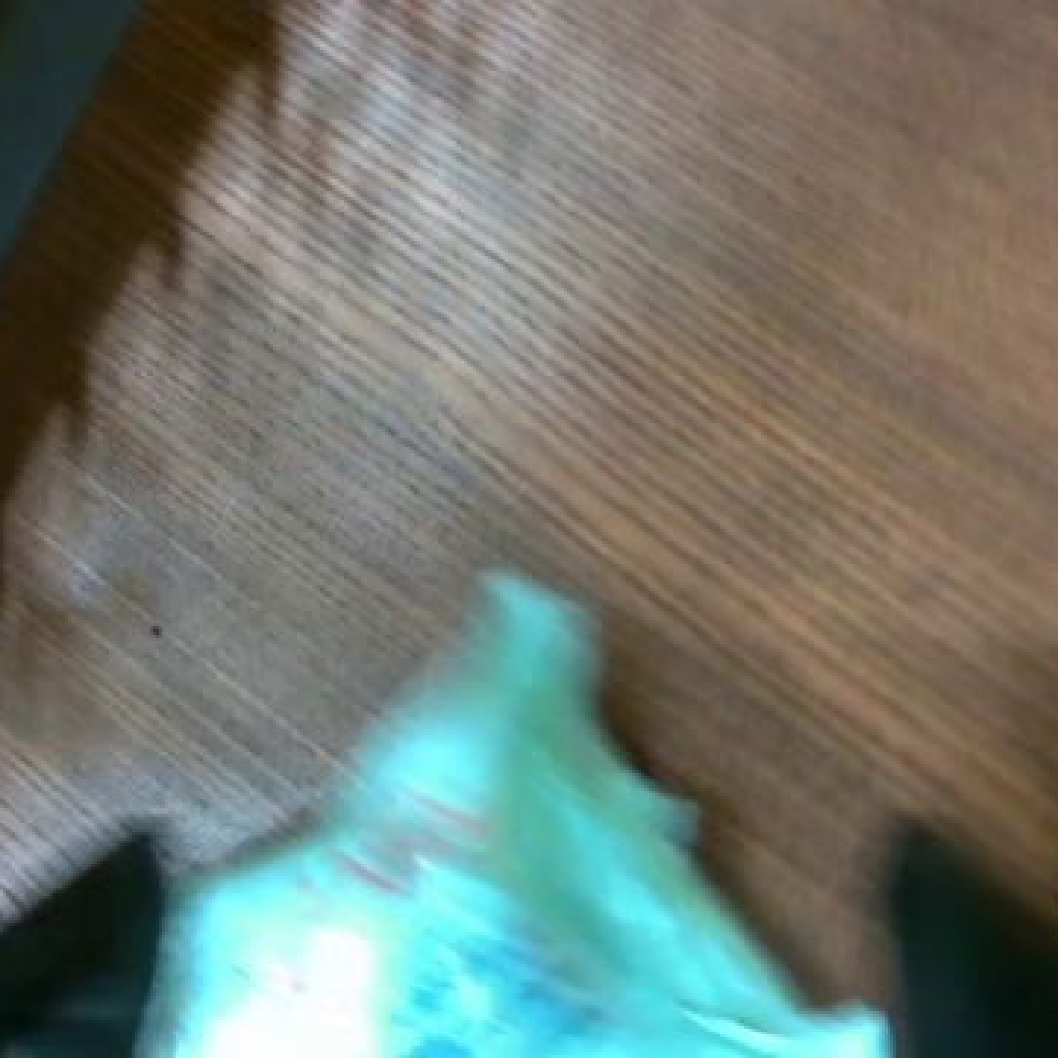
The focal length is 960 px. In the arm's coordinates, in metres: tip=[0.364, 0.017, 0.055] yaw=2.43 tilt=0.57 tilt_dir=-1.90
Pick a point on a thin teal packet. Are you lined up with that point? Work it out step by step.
Thin teal packet: pixel (489, 921)
Where the gripper would land: (612, 766)
Offset right in the picture ≈ -0.017 m
Offset up in the picture ≈ -0.022 m
Picture right, in the arm's axes = (cos(yaw), sin(yaw)) = (cos(2.43), sin(2.43)) = (-0.757, 0.653)
Picture up, in the arm's axes = (-sin(yaw), cos(yaw)) = (-0.653, -0.757)
Move = offset right · picture right + offset up · picture up = -0.017 · (-0.757, 0.653) + (-0.022) · (-0.653, -0.757) = (0.027, 0.006) m
Goal = tip + move = (0.364, 0.017) + (0.027, 0.006) = (0.391, 0.023) m
Distance to move = √(0.027² + 0.006²) = 0.028 m
Lined up (within 0.02 m)? 0.028 ≥ 0.02, so no
